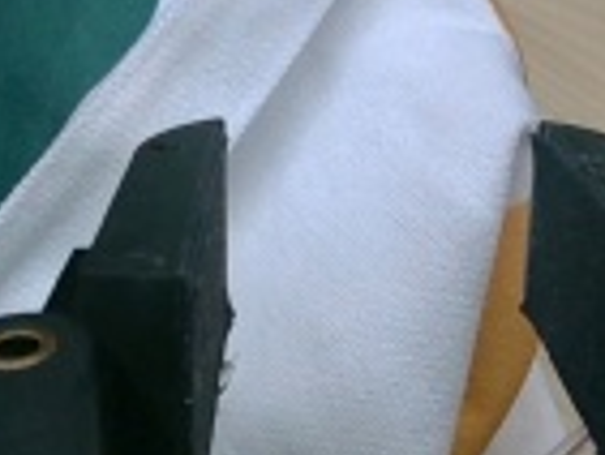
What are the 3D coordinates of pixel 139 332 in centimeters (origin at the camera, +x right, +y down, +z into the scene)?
(-1.2, 0.8, 7.2)

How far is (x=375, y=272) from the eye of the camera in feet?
0.501

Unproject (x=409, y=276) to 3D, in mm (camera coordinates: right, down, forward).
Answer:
(17, 8, 152)

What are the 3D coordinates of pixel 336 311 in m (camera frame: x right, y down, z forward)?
(0.005, 0.013, 0.150)

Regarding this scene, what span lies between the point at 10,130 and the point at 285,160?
67mm

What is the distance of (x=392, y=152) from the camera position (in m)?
0.163

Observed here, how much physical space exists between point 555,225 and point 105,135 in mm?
79

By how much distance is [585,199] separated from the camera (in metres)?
0.086

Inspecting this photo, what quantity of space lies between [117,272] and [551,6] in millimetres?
296

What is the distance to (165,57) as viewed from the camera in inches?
5.98

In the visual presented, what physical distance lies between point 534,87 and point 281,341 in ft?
0.612

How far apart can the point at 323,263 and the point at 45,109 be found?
0.072 m

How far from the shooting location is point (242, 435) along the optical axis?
143 millimetres

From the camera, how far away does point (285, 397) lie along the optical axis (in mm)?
144

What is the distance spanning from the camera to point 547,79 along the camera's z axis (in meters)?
0.308

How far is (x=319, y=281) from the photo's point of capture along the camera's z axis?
153 millimetres

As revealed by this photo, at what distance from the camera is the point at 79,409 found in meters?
0.063
